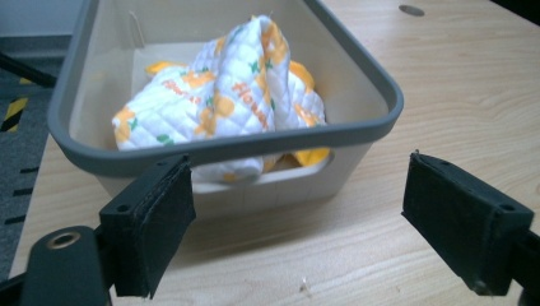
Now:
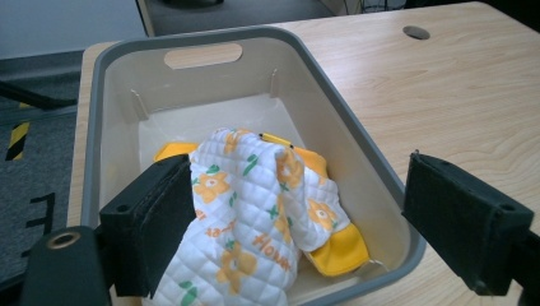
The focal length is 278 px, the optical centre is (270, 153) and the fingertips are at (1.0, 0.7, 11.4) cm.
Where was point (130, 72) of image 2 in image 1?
out of view
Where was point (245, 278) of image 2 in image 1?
[221, 120]
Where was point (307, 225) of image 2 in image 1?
[289, 107]
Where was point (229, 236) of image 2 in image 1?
[210, 93]
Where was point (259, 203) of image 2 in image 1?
[242, 57]
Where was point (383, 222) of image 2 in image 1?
[365, 115]
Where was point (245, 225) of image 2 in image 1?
[227, 75]
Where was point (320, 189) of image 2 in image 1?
[305, 98]
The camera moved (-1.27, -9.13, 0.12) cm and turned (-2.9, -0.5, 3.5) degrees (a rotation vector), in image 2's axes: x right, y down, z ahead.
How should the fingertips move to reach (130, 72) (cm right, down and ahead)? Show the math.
Same point in image 1: out of view, so can't triangulate
Depth ≈ 27.5 cm
Right of the camera ≈ -14.0 cm
Down from the camera ≈ -8.1 cm
Offset = (right, down, depth) − fingertips = (-14.0, -8.1, 27.5) − (1.0, 0.7, 11.4) = (-15.0, -8.8, 16.1) cm
Between the fingers? no
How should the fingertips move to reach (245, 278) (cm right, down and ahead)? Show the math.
Same point in image 1: (221, 120)
Lens distortion: small
Without the rotation = (221, 120) rotated by (2.9, 0.5, -3.5) degrees = (221, 109)
Disparity in y = 109 − 278 = -169 px
Pixels from centre = 109 − 153 = -44 px
Depth = (focal length × move down − pixels from centre × move ahead) / disparity = (278 × (-9.13) − (-44) × 0.12) / (-169) = (-2538.14 − (-5.28)) / (-169) = -2532.86 / (-169) = 15.0 cm
Right of the camera = (x − centre x) × depth / focal length = (245 − 270) × 15.0 / 278 = -1.3 cm
Down from the camera = (y − centre y) × depth / focal length = (278 − 153) × 15.0 / 278 = 6.7 cm
Offset = (right, down, depth) − fingertips = (-1.3, 6.7, 15.0) − (1.0, 0.7, 11.4) = (-2.3, 6.0, 3.6) cm
Between the fingers? no
